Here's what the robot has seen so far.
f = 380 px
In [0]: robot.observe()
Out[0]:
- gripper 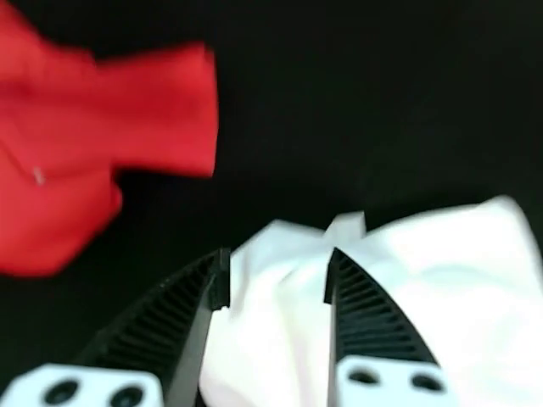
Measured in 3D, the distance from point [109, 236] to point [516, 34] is 31.2 cm.
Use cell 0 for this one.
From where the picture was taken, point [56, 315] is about 30.9 cm away.
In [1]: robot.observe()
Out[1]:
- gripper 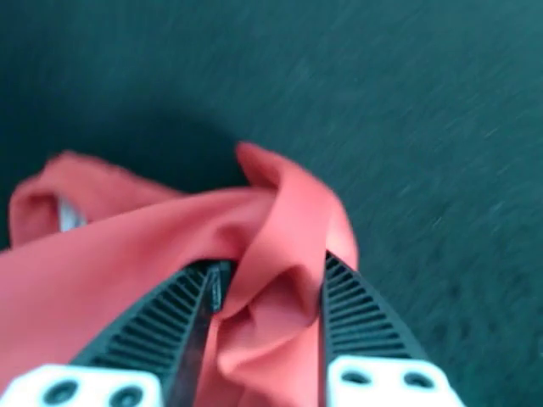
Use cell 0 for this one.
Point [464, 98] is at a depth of 23.5 cm.
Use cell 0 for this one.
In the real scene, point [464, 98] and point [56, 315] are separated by 33.7 cm, point to point.
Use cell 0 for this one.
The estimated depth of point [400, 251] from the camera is 23.0 cm.
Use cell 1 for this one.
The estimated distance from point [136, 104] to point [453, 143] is 14.6 cm.
